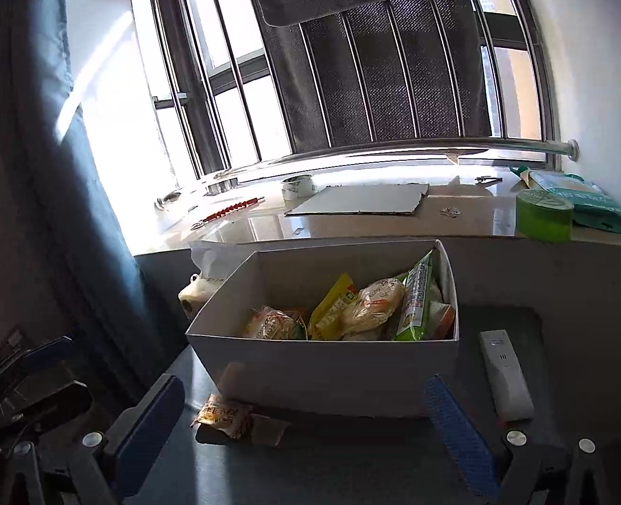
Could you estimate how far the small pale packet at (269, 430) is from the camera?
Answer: Looks like 28 cm.
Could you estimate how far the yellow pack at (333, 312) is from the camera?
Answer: Looks like 34 cm.
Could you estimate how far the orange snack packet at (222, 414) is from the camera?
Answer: Looks like 30 cm.
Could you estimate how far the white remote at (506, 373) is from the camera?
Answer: Looks like 26 cm.
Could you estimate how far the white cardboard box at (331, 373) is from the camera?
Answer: Looks like 26 cm.
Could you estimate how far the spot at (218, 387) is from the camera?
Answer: Looks like 33 cm.
